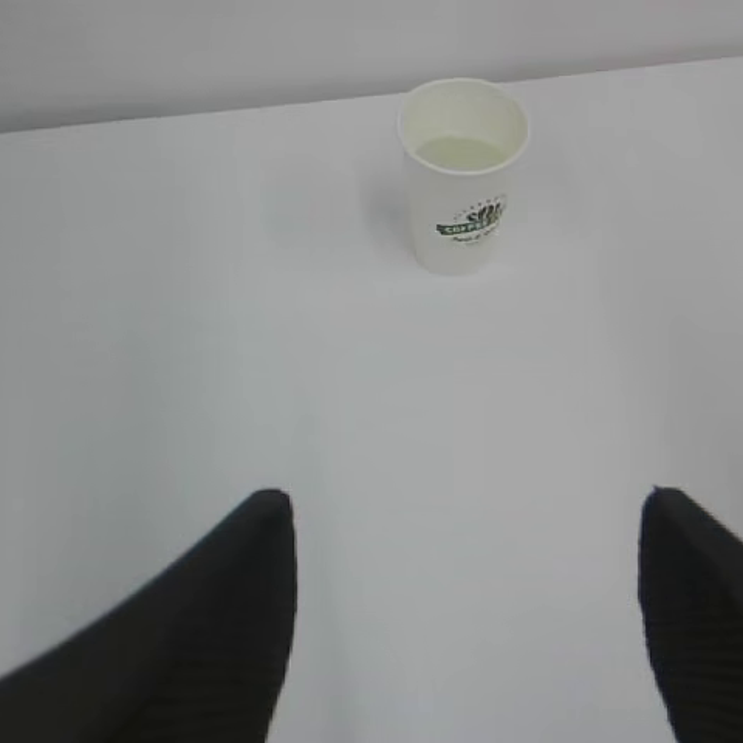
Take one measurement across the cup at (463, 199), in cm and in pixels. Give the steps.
Actual span ≈ 13.1 cm
Edge pixels: (463, 79), (463, 273)
Span in pixels = 273 − 79 = 194 px
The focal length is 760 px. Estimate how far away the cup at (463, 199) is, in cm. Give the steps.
Depth = focal length × actual span ÷ span in pixels = 760 × 13.1 ÷ 194 = 51.3 cm
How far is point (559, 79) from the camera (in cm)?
69.0
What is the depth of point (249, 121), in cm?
63.8
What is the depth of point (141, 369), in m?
0.50
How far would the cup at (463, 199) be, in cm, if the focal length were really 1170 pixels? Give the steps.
Depth = focal length × actual span ÷ span in pixels = 1170 × 13.1 ÷ 194 = 79.0 cm
